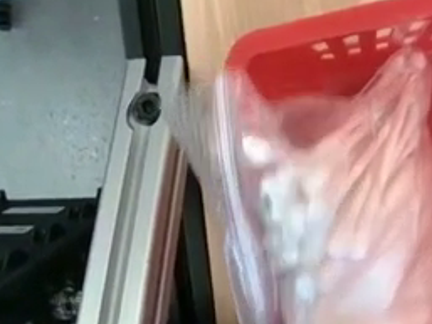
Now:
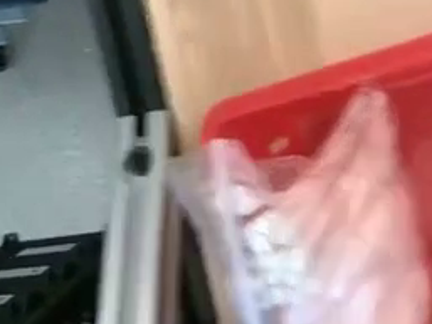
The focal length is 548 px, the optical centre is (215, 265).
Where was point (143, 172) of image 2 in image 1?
[150, 121]
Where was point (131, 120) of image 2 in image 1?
[143, 63]
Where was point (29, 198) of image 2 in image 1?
[21, 164]
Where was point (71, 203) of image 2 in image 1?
[64, 174]
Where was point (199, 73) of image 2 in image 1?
[223, 16]
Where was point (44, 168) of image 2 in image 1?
[40, 135]
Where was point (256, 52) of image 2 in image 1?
out of view
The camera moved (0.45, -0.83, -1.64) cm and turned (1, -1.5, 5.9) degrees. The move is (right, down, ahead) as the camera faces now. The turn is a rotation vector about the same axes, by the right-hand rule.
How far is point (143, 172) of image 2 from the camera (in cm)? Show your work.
Same point in image 1: (150, 121)
Lens distortion: small
With the camera's turn undone = (150, 121) rotated by (-1, 1.5, -5.9) degrees = (151, 138)
Shift in y = 138 - 172 = -34 px
Pixels from centre = 138 - 265 = -127 px
Depth = (focal length * move down - pixels from centre * move ahead) / shift = (548 * (-0.83) - (-127) * (-1.64)) / (-34) = (-454.84 - 208.28) / (-34) = -663.12 / (-34) = 19.5 cm
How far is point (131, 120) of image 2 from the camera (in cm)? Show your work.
Same point in image 1: (143, 63)
Lens distortion: small
With the camera's turn undone = (143, 63) rotated by (-1, 1.5, -5.9) degrees = (138, 82)
Shift in y = 82 - 120 = -38 px
Pixels from centre = 82 - 265 = -183 px
Depth = (focal length * move down - pixels from centre * move ahead) / shift = (548 * (-0.83) - (-183) * (-1.64)) / (-38) = (-454.84 - 300.12) / (-38) = -754.96 / (-38) = 19.9 cm
